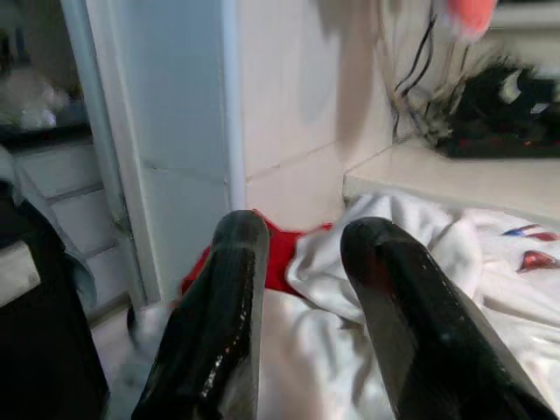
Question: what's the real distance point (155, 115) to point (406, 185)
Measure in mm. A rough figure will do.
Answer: around 312 millimeters

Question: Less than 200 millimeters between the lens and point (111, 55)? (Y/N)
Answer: N

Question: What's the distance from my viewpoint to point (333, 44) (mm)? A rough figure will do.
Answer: around 377 millimeters

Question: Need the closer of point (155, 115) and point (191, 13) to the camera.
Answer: point (191, 13)

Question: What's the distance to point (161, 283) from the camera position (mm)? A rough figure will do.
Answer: around 432 millimeters

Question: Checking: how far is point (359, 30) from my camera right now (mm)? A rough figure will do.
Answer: around 413 millimeters

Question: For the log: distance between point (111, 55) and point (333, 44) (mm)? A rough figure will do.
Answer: around 222 millimeters

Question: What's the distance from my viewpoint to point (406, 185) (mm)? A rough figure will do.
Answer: around 453 millimeters

